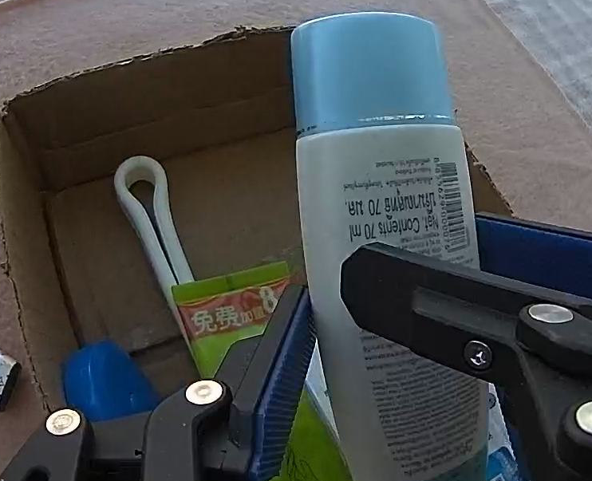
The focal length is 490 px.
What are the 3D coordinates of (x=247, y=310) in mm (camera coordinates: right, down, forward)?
(-18, 26, 182)

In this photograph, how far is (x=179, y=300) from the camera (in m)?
0.181

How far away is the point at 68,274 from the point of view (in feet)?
0.635

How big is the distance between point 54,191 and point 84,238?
2.7 cm

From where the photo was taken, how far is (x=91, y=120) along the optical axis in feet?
0.602

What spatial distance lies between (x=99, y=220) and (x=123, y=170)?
0.087 ft

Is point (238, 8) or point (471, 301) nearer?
point (471, 301)

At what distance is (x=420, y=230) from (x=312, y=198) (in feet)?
0.088

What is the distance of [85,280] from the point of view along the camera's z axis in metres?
0.195

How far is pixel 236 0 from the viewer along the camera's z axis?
0.923ft

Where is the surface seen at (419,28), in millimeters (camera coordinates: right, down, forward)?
(30, -54, 115)

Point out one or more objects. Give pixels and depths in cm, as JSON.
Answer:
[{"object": "white loop strap", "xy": [148, 208], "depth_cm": 20.0}, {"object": "pale blue cap", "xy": [372, 75], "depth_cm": 11.2}, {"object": "open cardboard box", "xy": [21, 224], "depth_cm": 15.5}]

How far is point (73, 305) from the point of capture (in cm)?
18.9

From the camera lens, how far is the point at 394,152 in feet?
0.364

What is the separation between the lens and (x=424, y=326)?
0.087 m

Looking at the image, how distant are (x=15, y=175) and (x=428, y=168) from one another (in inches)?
5.68

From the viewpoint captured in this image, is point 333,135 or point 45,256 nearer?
point 333,135

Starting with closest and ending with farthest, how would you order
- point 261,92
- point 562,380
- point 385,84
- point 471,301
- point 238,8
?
point 562,380, point 471,301, point 385,84, point 261,92, point 238,8
